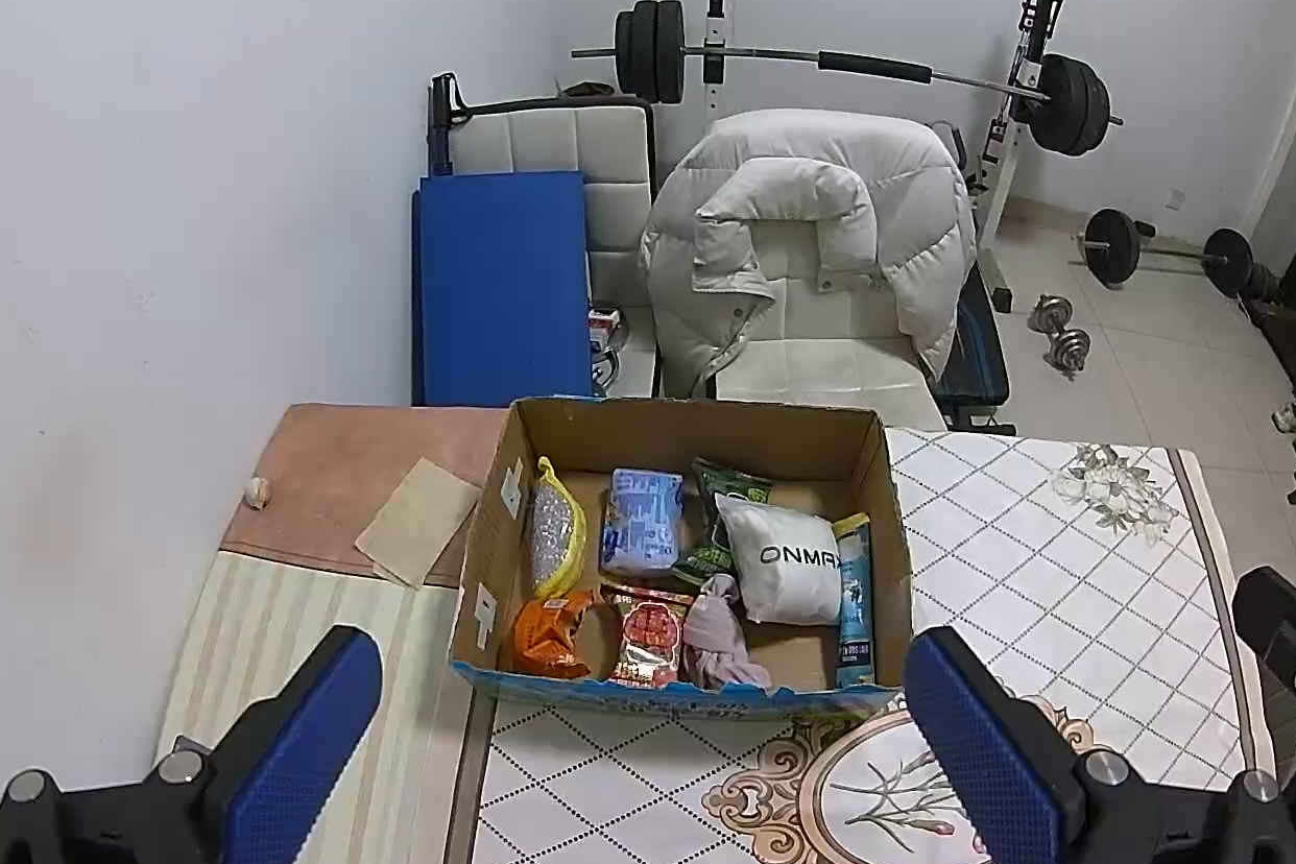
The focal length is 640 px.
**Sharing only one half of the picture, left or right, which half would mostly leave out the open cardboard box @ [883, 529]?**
Left.

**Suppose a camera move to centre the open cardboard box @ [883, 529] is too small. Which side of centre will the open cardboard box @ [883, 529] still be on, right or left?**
Right.

